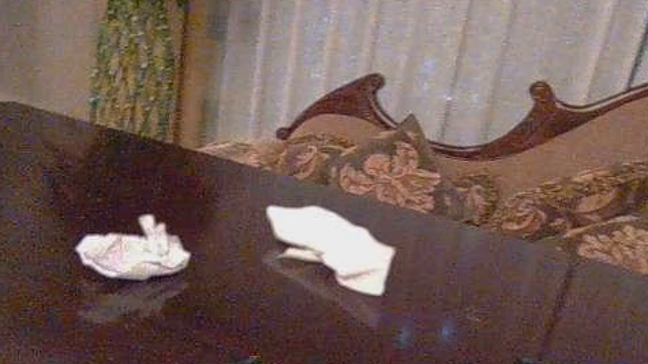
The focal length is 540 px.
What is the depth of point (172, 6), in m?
2.15
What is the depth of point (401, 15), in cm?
238.5
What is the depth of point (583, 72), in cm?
219.5
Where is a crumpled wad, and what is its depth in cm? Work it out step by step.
Location: (133, 254)
Endpoints: (92, 268), (178, 237)
Apparent size = sqrt((178 - 92)^2 + (268 - 237)^2) = 91 px
Real size ≈ 6.0 cm
Depth = focal length * real size / apparent size = 540 * 6.0 / 91 = 35.6 cm
